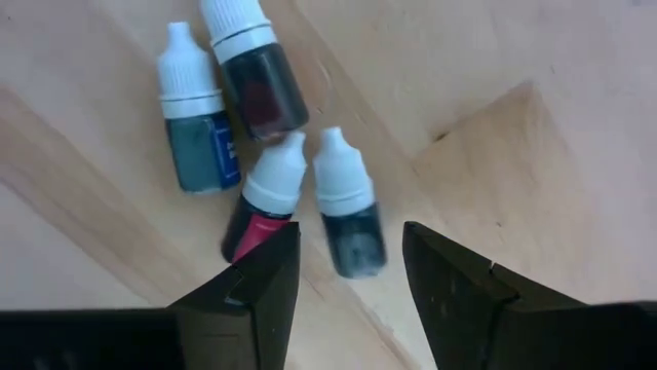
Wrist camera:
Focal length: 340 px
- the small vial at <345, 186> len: 4.9 cm
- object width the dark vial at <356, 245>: 1.8 cm
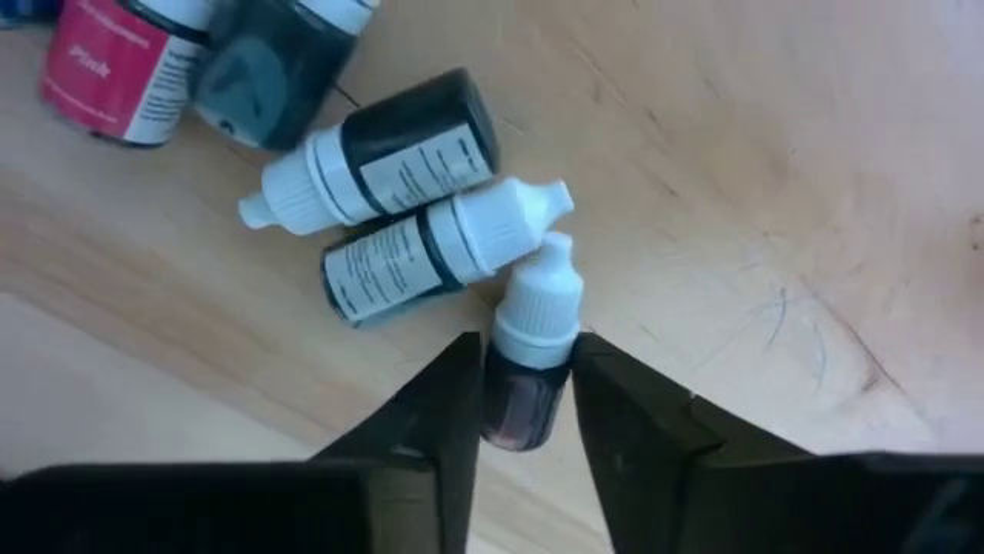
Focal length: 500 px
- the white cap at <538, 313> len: 2.7 cm
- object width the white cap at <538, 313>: 1.5 cm
